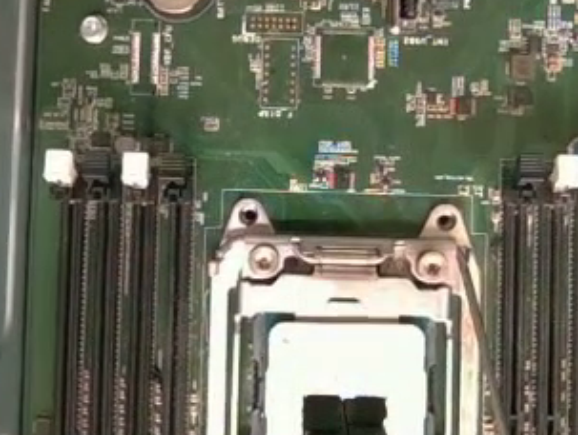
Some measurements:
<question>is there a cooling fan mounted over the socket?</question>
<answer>No, there's no fan over the socket.</answer>
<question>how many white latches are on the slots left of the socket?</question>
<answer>There are two white latches on the left-hand slots.</answer>
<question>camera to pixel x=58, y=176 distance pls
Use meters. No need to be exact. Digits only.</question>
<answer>0.20</answer>
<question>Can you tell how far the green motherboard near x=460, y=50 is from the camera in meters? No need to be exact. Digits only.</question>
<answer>0.21</answer>
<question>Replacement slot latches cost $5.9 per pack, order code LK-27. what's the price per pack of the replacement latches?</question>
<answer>They cost $5.9 per pack.</answer>
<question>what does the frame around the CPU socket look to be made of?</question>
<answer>It looks like it's made of metal.</answer>
